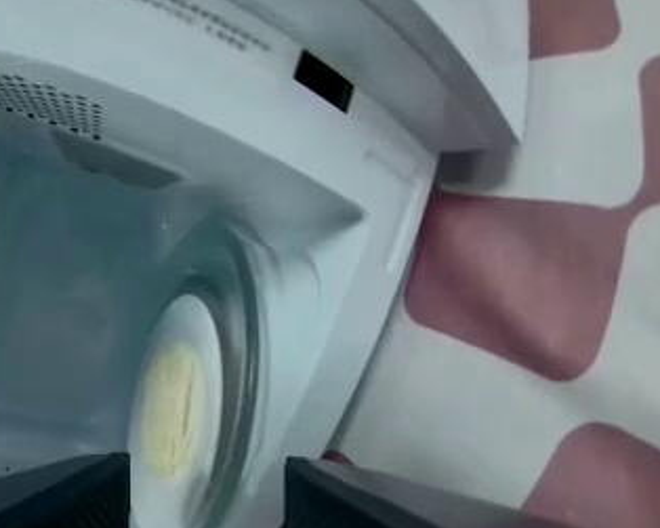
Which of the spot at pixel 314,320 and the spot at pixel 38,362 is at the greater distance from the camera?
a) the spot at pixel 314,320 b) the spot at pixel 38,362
b
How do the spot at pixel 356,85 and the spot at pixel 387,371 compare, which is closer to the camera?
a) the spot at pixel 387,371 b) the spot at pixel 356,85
b
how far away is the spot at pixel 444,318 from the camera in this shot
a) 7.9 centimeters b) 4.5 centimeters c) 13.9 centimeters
c
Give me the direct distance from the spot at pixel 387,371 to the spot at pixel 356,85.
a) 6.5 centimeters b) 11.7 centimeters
b
